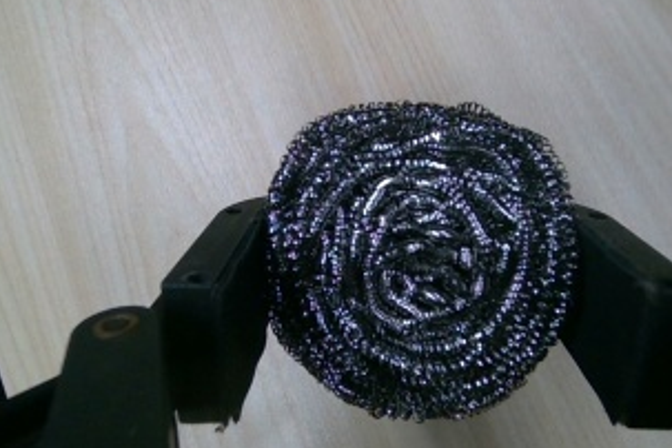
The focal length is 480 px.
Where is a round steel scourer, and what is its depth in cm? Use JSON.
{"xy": [422, 218], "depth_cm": 6.8}
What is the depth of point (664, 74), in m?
0.134
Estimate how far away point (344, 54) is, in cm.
14.5
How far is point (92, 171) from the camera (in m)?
0.152
